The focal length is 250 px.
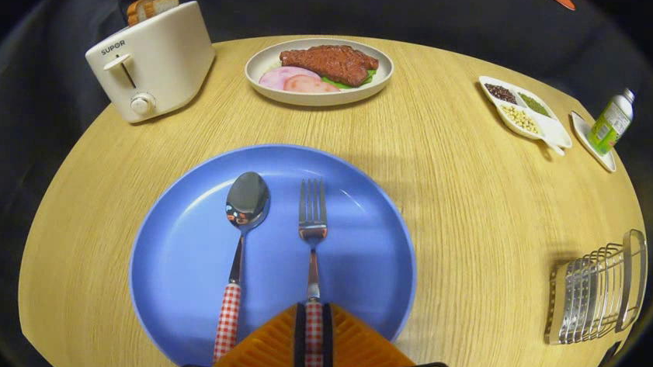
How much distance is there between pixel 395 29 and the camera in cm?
49.3

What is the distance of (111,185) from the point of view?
0.740ft

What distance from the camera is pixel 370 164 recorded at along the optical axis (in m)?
0.24

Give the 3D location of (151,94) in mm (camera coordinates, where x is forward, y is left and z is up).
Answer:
(253, 223, 140)

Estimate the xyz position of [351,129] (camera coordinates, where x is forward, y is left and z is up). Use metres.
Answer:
(0.271, -0.027, 0.068)

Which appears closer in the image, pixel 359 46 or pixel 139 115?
pixel 139 115

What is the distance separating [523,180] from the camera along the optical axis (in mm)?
230

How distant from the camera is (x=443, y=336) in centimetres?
14.2

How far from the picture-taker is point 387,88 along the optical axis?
328mm

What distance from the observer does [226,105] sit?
306 millimetres

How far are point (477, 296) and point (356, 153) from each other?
0.19m

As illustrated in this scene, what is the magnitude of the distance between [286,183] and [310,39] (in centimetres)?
33.7

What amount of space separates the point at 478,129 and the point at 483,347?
0.28 metres

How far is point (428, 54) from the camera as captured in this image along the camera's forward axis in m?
0.42

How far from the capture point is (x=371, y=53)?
1.145 feet

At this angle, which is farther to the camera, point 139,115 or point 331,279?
point 139,115

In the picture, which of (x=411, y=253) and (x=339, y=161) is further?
(x=339, y=161)

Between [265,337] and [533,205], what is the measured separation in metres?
0.29

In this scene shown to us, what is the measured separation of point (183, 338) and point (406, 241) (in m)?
0.18

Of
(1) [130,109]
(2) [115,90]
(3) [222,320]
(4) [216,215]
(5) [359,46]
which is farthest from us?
(5) [359,46]

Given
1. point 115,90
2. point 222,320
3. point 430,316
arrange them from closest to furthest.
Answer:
1. point 222,320
2. point 430,316
3. point 115,90

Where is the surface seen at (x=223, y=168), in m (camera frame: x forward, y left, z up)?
(0.207, 0.089, 0.016)

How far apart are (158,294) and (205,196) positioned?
0.10m
